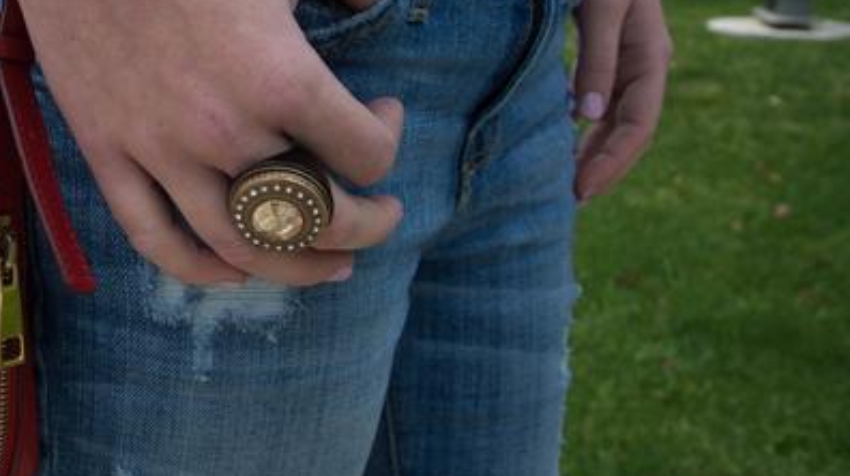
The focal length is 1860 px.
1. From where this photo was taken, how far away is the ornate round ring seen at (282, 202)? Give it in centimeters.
Around 54 cm.
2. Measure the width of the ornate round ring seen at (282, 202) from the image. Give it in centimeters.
About 3 cm across.
